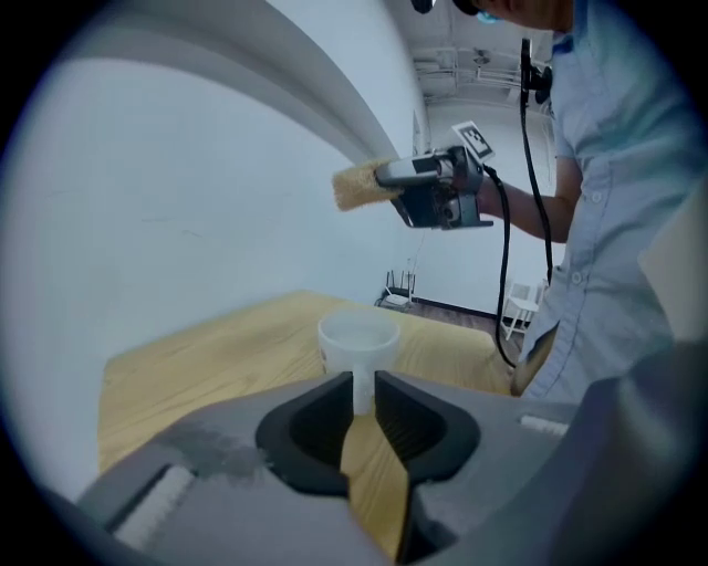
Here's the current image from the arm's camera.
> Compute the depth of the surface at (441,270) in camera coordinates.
Somewhere near 2.469 metres.
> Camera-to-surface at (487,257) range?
It's 2.173 metres away.
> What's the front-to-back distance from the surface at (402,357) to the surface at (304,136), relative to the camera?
About 0.216 metres further away.
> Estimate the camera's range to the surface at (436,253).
That's 2.451 metres.
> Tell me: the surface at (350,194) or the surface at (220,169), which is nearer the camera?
The surface at (350,194).
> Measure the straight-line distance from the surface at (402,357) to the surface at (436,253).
approx 2.562 metres
